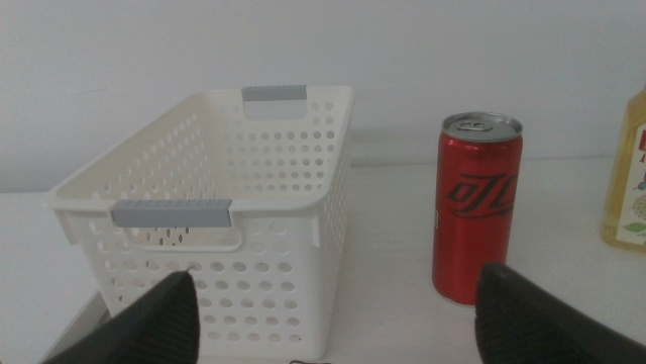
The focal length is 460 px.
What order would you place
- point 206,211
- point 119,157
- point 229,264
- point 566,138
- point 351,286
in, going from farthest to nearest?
1. point 566,138
2. point 351,286
3. point 119,157
4. point 229,264
5. point 206,211

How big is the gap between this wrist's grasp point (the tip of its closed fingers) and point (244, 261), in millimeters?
175

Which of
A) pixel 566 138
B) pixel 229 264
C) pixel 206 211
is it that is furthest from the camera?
pixel 566 138

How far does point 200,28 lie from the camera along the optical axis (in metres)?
0.570

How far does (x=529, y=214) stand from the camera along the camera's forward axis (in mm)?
501

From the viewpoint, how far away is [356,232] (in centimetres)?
49.7

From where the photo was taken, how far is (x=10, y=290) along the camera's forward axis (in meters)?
0.446

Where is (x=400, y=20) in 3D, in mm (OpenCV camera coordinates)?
(88, -199, 559)

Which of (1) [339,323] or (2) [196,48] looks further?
(2) [196,48]

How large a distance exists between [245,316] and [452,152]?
0.599 feet

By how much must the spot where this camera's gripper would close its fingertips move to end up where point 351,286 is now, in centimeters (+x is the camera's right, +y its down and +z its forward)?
(1.8, 6.4, 29.6)

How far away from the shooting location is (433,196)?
55.7 centimetres

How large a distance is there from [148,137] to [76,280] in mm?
175

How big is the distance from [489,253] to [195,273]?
21.1 cm

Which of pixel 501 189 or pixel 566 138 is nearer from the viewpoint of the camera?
pixel 501 189

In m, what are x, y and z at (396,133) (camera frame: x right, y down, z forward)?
(0.094, -0.070, 0.630)

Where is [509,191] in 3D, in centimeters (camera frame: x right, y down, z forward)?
(12.7, 0.5, 32.0)

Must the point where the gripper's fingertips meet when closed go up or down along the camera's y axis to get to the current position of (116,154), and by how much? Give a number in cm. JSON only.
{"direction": "up", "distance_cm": 5.1}

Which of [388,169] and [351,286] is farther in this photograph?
[388,169]

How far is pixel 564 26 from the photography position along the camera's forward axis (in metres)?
0.546

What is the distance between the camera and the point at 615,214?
1.365ft

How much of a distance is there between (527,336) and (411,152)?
0.560 metres

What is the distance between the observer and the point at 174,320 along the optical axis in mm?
99

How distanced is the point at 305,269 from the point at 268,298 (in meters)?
0.040

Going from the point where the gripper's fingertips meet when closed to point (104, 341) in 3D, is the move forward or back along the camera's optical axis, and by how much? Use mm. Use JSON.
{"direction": "back", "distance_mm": 37}

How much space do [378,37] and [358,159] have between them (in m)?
0.169

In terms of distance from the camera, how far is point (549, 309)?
89 mm
